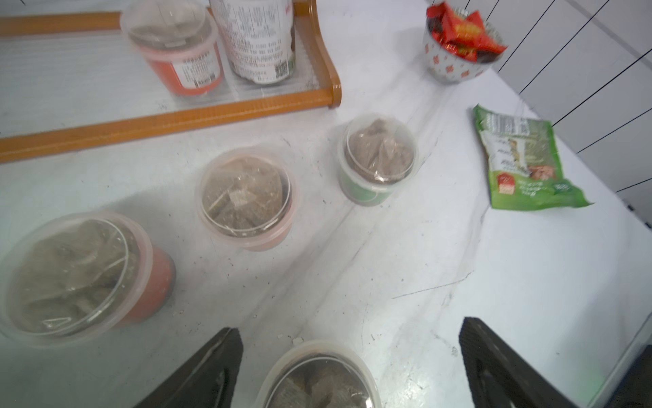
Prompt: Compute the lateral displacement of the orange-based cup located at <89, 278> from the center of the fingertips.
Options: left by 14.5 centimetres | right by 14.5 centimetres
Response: left by 14.5 centimetres

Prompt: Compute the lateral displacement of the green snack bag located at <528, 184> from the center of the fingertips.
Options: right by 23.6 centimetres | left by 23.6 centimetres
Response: right by 23.6 centimetres

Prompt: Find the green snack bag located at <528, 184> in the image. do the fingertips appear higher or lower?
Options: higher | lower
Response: lower

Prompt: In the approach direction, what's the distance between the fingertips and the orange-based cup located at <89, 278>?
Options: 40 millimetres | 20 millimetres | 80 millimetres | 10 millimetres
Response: 40 millimetres

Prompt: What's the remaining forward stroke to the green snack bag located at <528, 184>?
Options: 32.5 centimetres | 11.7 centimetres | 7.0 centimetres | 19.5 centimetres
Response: 19.5 centimetres

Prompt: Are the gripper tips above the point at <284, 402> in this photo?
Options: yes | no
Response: yes

